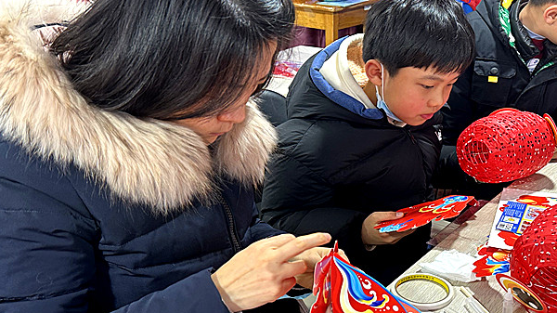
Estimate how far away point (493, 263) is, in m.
1.075
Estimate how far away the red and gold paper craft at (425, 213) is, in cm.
113.9
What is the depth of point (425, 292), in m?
0.994
